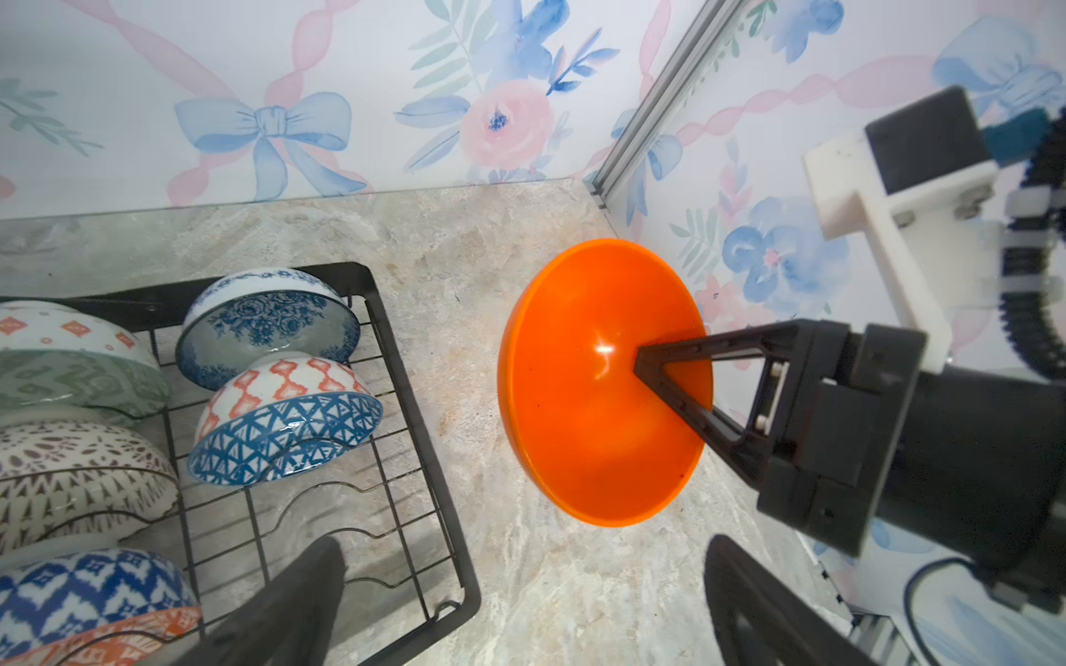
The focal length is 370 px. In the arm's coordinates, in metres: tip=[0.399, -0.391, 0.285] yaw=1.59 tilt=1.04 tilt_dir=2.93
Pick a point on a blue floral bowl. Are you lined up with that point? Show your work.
Blue floral bowl: at (268, 311)
Where the gripper would land if it went straight down: (403, 573)
Gap right in the image: about -0.144 m
Gap up in the image: about 0.182 m
Image right, in the arm's axes = (cos(yaw), sin(yaw)) = (cos(1.59), sin(1.59)) = (-0.019, 1.000)
Image up, in the arm's axes = (-sin(yaw), cos(yaw)) = (-1.000, -0.019)
Move = gap right * image right + gap up * image up = -0.144 * (-0.019, 1.000) + 0.182 * (-1.000, -0.019) = (-0.179, -0.147) m
Target = tip + move = (0.399, -0.391) + (-0.179, -0.147) = (0.220, -0.538) m
Distance to move = sqrt((-0.179)^2 + (-0.147)^2) = 0.232 m
Lined up (within 0.02 m)? 0.232 >= 0.02, so no
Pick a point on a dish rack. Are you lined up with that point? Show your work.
Dish rack: at (375, 498)
Where the gripper would land if it went straight down: (403, 573)
Gap right in the image: about -0.031 m
Gap up in the image: about 0.054 m
Image right, in the arm's axes = (cos(yaw), sin(yaw)) = (cos(1.59), sin(1.59)) = (-0.019, 1.000)
Image up, in the arm's axes = (-sin(yaw), cos(yaw)) = (-1.000, -0.019)
Move = gap right * image right + gap up * image up = -0.031 * (-0.019, 1.000) + 0.054 * (-1.000, -0.019) = (-0.053, -0.032) m
Target = tip + move = (0.399, -0.391) + (-0.053, -0.032) = (0.346, -0.423) m
Distance to move = sqrt((-0.053)^2 + (-0.032)^2) = 0.062 m
Lined up (within 0.02 m)? 0.062 >= 0.02, so no
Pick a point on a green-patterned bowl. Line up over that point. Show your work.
Green-patterned bowl: at (109, 366)
Where the gripper would land if it went straight down: (403, 573)
Gap right in the image: about -0.197 m
Gap up in the image: about 0.102 m
Image right, in the arm's axes = (cos(yaw), sin(yaw)) = (cos(1.59), sin(1.59)) = (-0.019, 1.000)
Image up, in the arm's axes = (-sin(yaw), cos(yaw)) = (-1.000, -0.019)
Move = gap right * image right + gap up * image up = -0.197 * (-0.019, 1.000) + 0.102 * (-1.000, -0.019) = (-0.098, -0.199) m
Target = tip + move = (0.399, -0.391) + (-0.098, -0.199) = (0.301, -0.590) m
Distance to move = sqrt((-0.098)^2 + (-0.199)^2) = 0.222 m
Already lined up (within 0.02 m)? 0.222 >= 0.02, so no
